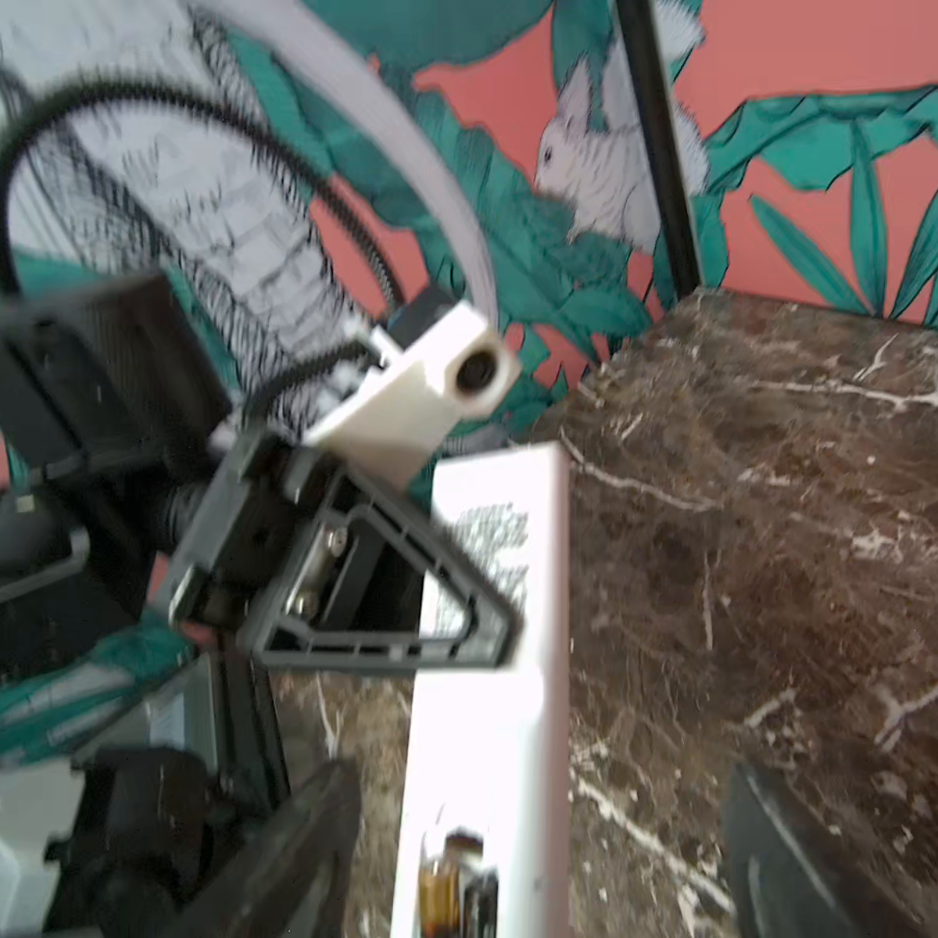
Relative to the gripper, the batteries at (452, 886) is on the left.
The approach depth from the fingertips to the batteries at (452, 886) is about 19 mm.
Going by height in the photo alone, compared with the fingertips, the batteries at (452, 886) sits lower.
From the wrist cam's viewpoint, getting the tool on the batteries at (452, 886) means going down.
